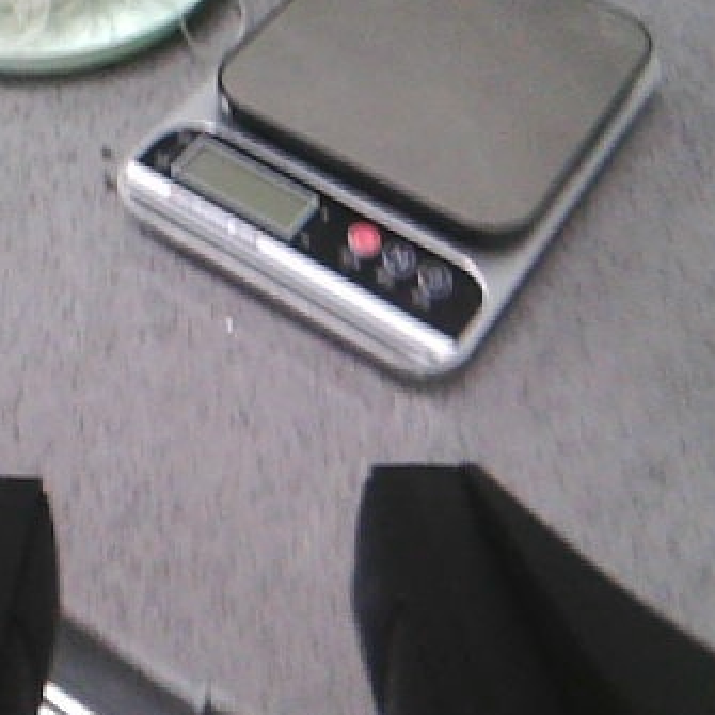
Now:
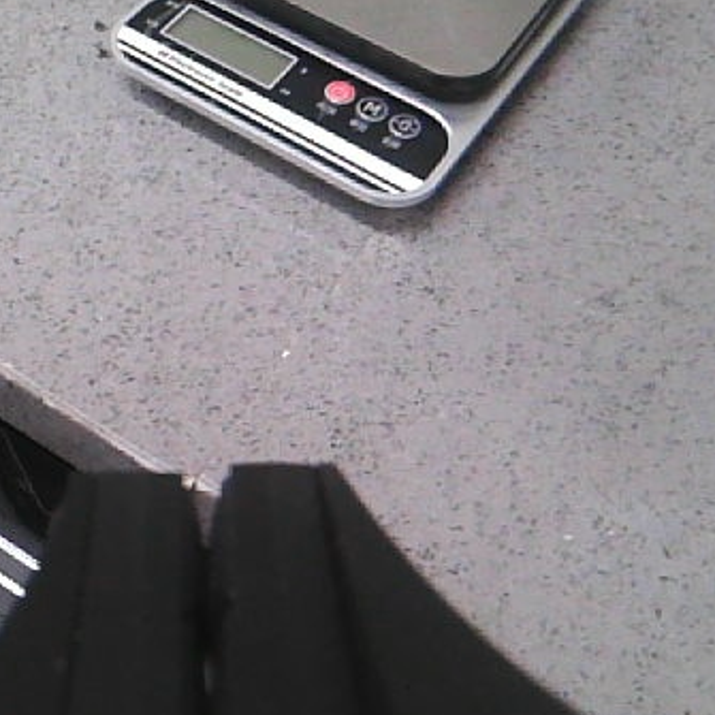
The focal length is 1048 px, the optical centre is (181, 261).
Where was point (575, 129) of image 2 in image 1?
[618, 270]
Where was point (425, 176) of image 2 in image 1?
[458, 335]
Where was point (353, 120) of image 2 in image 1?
[379, 276]
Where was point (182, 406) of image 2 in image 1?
[194, 603]
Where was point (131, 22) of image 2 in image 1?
[140, 158]
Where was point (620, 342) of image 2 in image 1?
[671, 521]
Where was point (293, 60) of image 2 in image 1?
[313, 203]
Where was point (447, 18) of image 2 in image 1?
[479, 156]
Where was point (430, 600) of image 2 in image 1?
on the gripper
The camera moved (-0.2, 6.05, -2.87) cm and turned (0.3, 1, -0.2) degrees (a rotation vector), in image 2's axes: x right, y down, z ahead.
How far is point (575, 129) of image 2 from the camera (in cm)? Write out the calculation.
In image 1: (618, 270)
Lens distortion: small
With the camera's turn undone = (618, 270) rotated by (-0.3, -1, 0.2) degrees = (597, 277)
Disparity in y = 277 - 129 = 148 px
Pixels from centre = 277 - 261 = 16 px
Depth = (focal length * move down - pixels from centre * move ahead) / disparity = (1048 * 6.05 - 16 * (-2.87)) / 148 = (6340.4 - (-45.92)) / 148 = 6386.32 / 148 = 43.2 cm
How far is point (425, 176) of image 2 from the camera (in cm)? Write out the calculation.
In image 1: (458, 335)
Lens distortion: small
With the camera's turn undone = (458, 335) rotated by (-0.3, -1, 0.2) degrees = (438, 341)
Disparity in y = 341 - 176 = 165 px
Pixels from centre = 341 - 261 = 80 px
Depth = (focal length * move down - pixels from centre * move ahead) / disparity = (1048 * 6.05 - 80 * (-2.87)) / 165 = (6340.4 - (-229.6)) / 165 = 6570 / 165 = 39.8 cm
